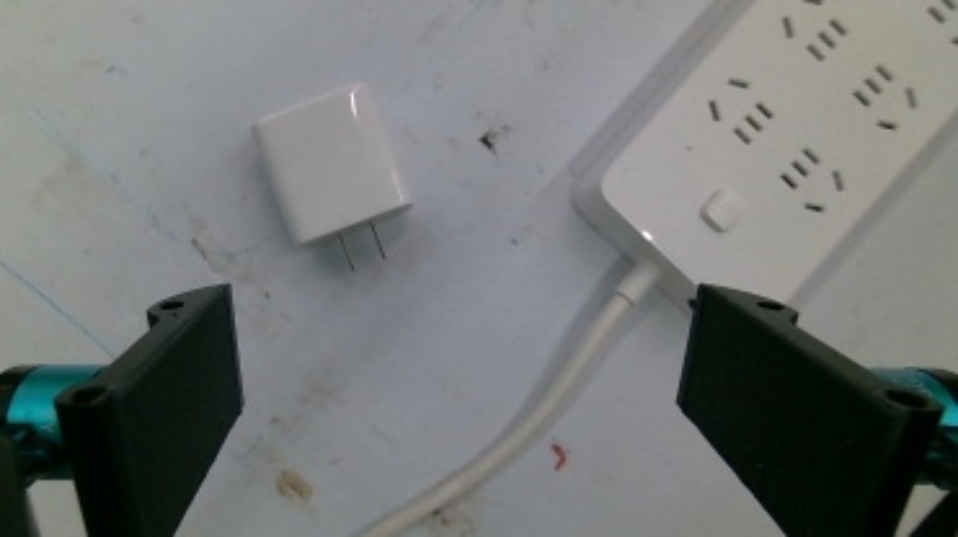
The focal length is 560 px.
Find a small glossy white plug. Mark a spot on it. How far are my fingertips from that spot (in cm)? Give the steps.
Where the fingertips would meet: at (458, 347), depth ≈ 11.4 cm
Small glossy white plug: at (331, 161), depth ≈ 20.1 cm
Ahead = object depth − fingertip depth = 20.1 − 11.4 = 8.7 cm
Right of the fingertips ≈ -3.8 cm
Down from the fingertips ≈ -6.1 cm
Distance = √(ahead² + right² + down²) = √(8.7² + (-3.8)² + (-6.1)²) = 11.3 cm
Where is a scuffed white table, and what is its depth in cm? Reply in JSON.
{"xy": [58, 156], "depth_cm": 22.3}
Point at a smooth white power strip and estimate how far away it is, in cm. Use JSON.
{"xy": [765, 143], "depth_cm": 20.9}
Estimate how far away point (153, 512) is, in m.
0.07
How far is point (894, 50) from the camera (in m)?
0.21
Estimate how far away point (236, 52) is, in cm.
22.5
